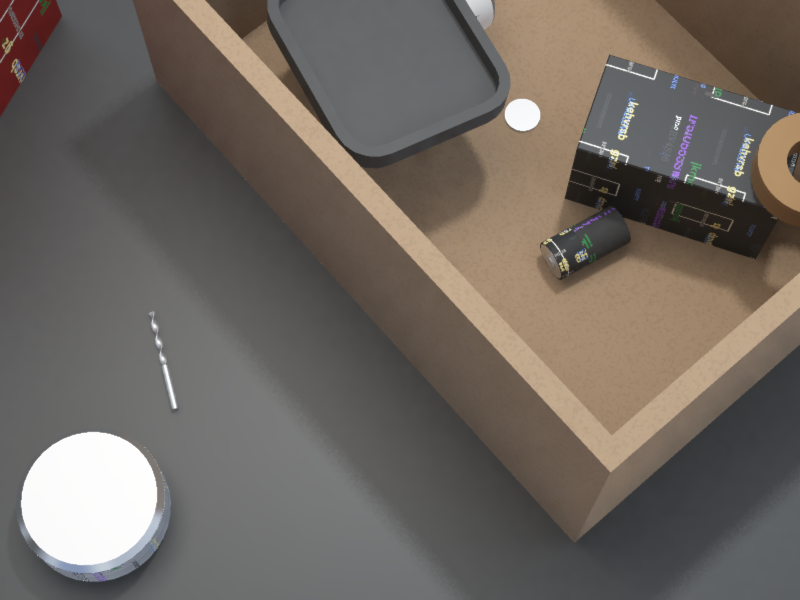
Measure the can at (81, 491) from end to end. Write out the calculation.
True size ≈ 8.8 cm
Opposite edges: (40, 450), (148, 558)
Apparent size = sqrt((148 - 40)^2 + (558 - 450)^2) = 153 px
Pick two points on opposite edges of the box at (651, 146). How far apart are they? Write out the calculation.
True size ≈ 10.1 cm
Opposite edges: (584, 126), (750, 177)
Apparent size = sqrt((750 - 584)^2 + (177 - 126)^2) = 174 px
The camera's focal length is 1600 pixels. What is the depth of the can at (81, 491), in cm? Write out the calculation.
Distance from the camera = focal length * true size / apparent size = 1600 * 8.8 / 153 = 92.0 cm
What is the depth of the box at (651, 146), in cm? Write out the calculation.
Distance from the camera = focal length * true size / apparent size = 1600 * 10.1 / 174 = 92.9 cm
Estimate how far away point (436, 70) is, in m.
0.954
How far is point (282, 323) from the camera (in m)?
0.988
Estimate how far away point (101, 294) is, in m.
0.994
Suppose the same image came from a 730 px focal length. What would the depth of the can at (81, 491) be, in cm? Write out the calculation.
Distance from the camera = focal length * true size / apparent size = 730 * 8.8 / 153 = 42.0 cm
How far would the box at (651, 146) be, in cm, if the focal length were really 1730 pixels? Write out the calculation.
Distance from the camera = focal length * true size / apparent size = 1730 * 10.1 / 174 = 100.4 cm
